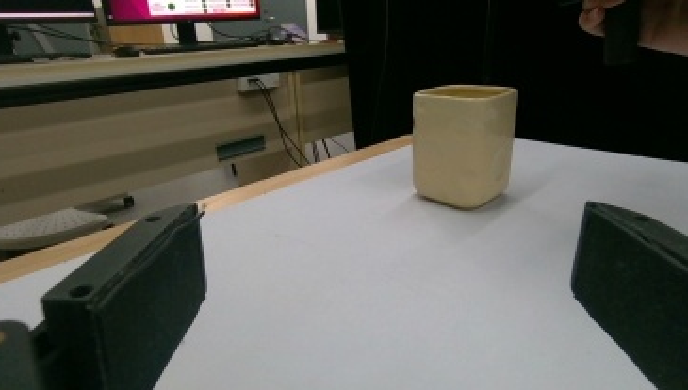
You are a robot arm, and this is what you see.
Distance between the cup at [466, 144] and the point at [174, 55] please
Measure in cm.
123.5 cm

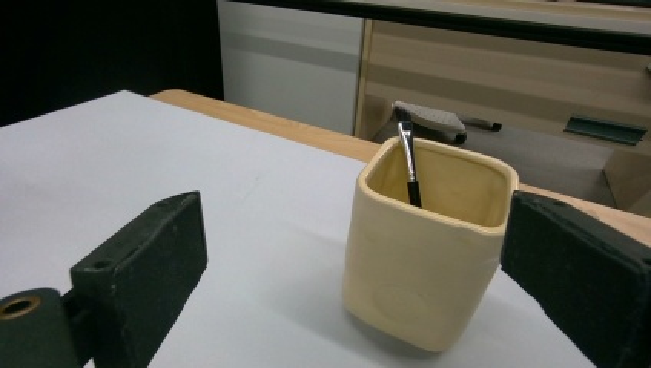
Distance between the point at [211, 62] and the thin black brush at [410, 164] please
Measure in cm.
153.0 cm

